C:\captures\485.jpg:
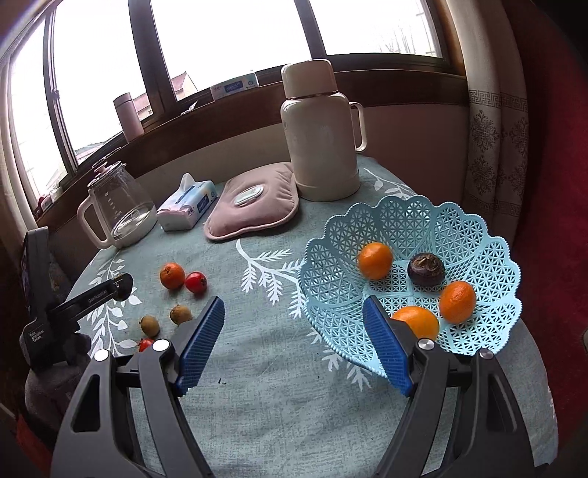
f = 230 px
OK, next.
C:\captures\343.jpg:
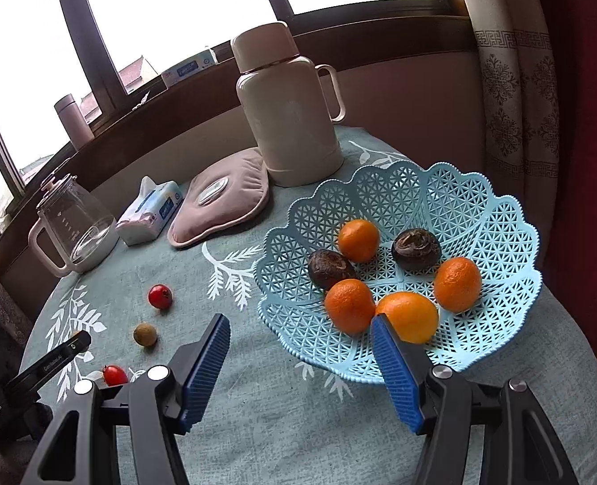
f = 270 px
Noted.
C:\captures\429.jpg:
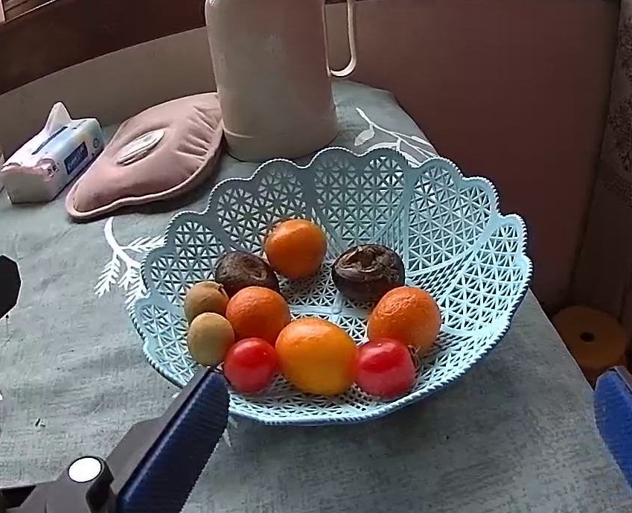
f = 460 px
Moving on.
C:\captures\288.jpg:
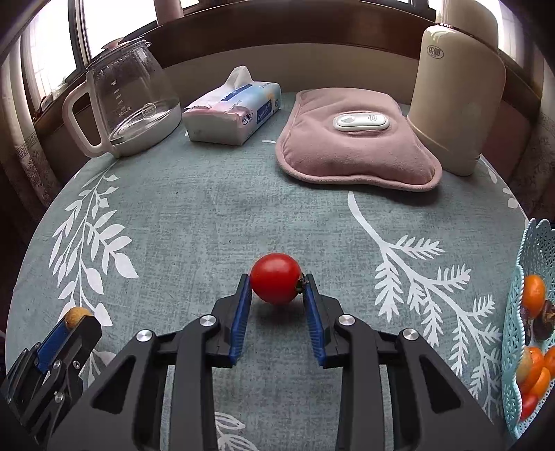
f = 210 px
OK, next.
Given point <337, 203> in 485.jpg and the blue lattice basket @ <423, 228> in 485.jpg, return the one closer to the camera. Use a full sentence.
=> Of point <337, 203> in 485.jpg and the blue lattice basket @ <423, 228> in 485.jpg, nearest the camera position is the blue lattice basket @ <423, 228> in 485.jpg.
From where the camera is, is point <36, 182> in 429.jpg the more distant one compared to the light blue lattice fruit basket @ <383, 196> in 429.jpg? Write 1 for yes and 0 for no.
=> 1
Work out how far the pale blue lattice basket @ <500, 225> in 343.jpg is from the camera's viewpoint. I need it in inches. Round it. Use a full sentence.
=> Along the camera's viewing axis, the pale blue lattice basket @ <500, 225> in 343.jpg is 7 inches out.
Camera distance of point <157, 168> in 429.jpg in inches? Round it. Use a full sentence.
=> As far as I can tell, point <157, 168> in 429.jpg is 16 inches from the camera.
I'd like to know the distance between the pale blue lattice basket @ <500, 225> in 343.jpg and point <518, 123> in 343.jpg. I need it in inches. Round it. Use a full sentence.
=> The actual distance between the pale blue lattice basket @ <500, 225> in 343.jpg and point <518, 123> in 343.jpg is close to 26 inches.
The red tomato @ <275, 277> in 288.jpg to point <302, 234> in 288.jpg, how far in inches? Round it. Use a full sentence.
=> distance from the red tomato @ <275, 277> in 288.jpg to point <302, 234> in 288.jpg is roughly 2 inches
